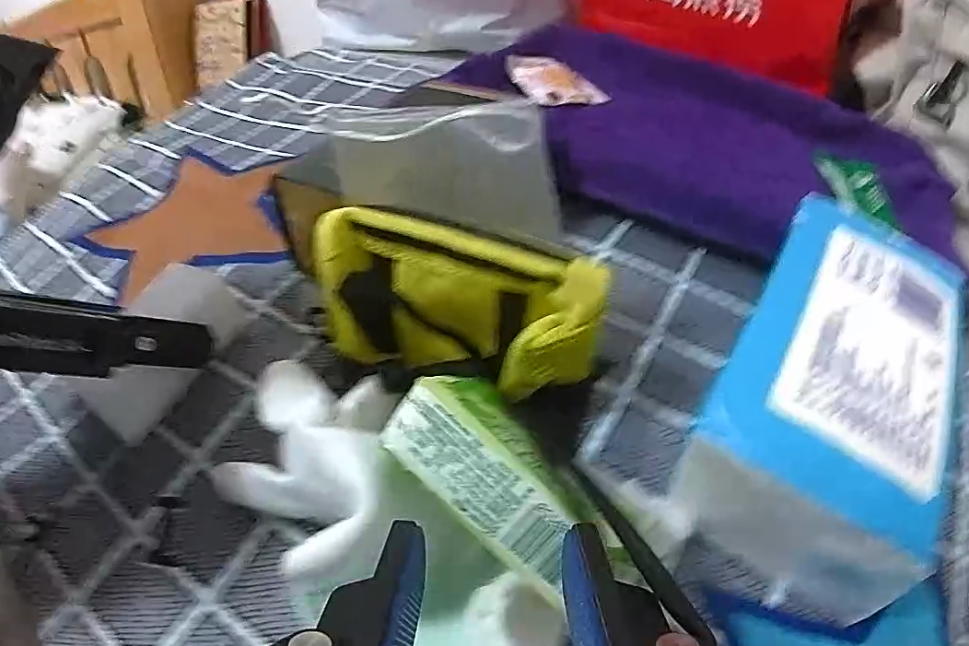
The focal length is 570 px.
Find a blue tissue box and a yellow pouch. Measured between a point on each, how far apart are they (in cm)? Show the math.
Blue tissue box: at (816, 456), depth ≈ 14.3 cm
Yellow pouch: at (417, 294), depth ≈ 19.7 cm
Gap across the image ≈ 13.0 cm
Depth gap = 19.7 − 14.3 = 5.4 cm
Straight-line distance = √(gap across the image² + depth gap²) = √(13.0² + 5.4²) = 14.1 cm
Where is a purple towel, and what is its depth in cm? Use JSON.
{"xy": [704, 148], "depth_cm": 34.6}
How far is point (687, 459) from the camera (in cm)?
16.2
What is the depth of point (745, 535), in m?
0.168
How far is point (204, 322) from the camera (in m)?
0.219
